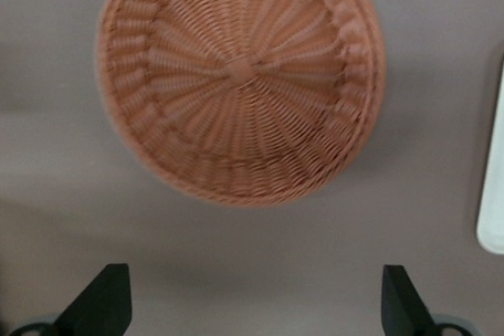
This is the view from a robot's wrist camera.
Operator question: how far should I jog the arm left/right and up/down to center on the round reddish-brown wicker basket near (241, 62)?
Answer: Left by 4.1 centimetres, then up by 7.8 centimetres
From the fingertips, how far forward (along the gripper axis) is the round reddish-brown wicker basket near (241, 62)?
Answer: About 32.9 centimetres
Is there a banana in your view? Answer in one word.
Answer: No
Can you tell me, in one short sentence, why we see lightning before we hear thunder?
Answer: Light travels much faster than sound.
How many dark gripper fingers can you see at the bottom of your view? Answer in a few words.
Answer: Two gripper fingers
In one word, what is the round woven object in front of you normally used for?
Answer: Holding
